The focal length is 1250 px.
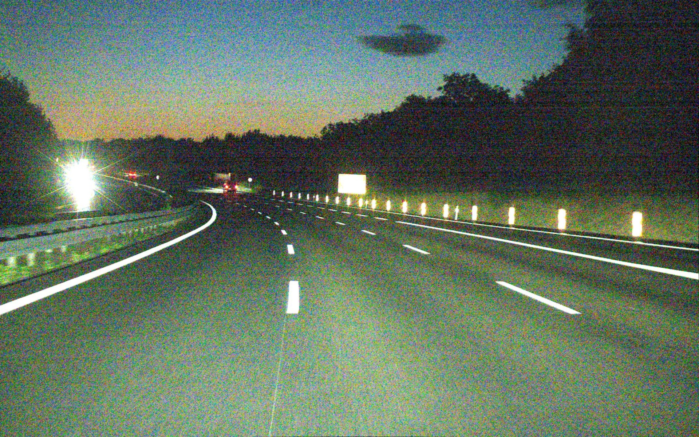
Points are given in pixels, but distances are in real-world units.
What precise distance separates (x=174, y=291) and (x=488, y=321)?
656 cm

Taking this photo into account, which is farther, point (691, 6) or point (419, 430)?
point (691, 6)

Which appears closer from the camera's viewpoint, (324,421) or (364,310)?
(324,421)

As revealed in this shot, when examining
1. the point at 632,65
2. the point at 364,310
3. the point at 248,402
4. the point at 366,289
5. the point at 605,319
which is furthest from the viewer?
the point at 632,65

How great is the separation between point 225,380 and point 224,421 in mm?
2017

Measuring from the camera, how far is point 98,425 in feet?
27.9

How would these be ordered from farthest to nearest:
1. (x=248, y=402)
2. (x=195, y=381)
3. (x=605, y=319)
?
(x=605, y=319), (x=195, y=381), (x=248, y=402)

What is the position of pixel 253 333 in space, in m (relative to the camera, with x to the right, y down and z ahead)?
(-1.07, 1.35, 14.25)

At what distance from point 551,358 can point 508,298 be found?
6.98m

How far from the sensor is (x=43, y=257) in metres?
26.7

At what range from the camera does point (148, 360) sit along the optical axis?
1181cm

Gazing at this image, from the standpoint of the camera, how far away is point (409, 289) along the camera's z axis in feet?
68.7

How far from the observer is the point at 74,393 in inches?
389

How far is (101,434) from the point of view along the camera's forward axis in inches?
319

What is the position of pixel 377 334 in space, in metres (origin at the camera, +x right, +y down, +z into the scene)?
(0.34, 1.35, 14.03)

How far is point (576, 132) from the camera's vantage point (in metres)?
76.6

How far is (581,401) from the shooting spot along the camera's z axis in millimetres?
9548

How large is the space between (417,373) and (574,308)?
6.77 meters

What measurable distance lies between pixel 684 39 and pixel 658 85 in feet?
9.09

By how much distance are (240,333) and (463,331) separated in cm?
258

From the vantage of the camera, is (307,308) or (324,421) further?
(307,308)

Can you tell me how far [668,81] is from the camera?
191 ft

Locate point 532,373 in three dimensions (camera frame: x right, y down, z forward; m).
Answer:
(1.63, 1.40, 11.01)
